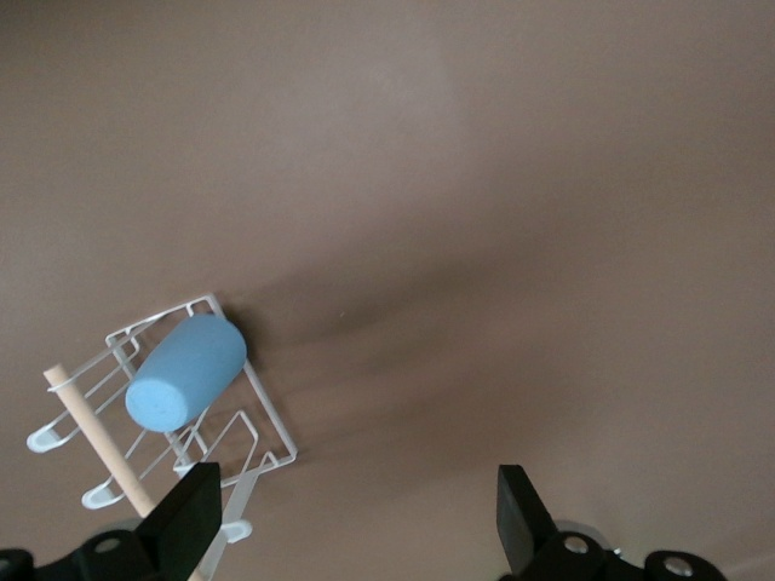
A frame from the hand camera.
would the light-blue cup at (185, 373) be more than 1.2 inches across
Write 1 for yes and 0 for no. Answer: 1
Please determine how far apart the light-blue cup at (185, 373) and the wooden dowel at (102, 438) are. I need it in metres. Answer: 0.081 metres
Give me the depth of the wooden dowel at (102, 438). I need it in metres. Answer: Roughly 0.378 metres.
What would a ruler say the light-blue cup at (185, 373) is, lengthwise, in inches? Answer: 5.1 inches end to end.
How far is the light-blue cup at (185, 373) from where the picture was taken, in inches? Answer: Estimated at 15.6 inches.
